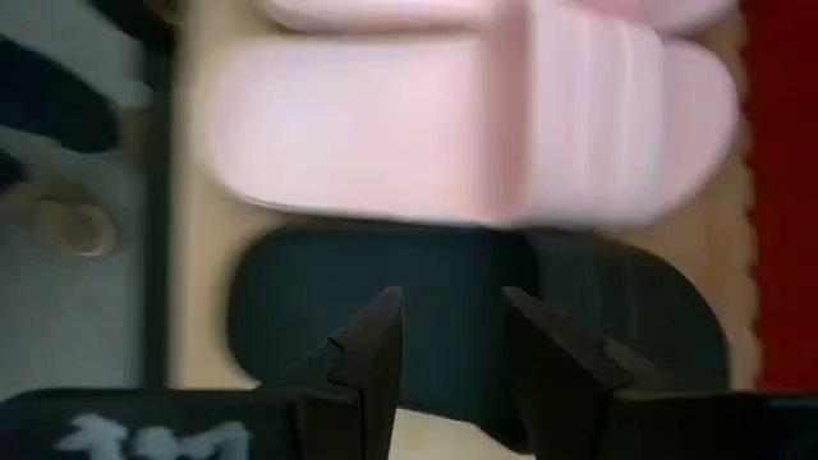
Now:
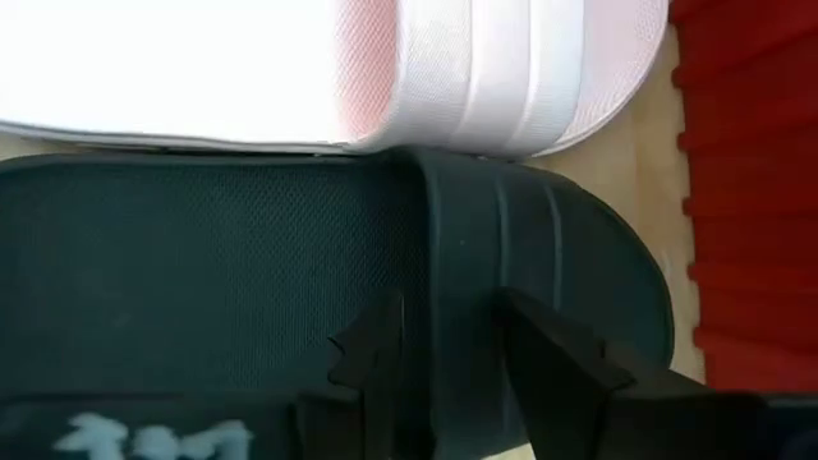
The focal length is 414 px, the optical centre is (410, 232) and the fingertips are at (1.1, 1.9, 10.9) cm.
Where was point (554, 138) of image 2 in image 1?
[635, 219]
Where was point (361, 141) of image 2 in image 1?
[493, 221]
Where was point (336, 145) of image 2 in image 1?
[475, 222]
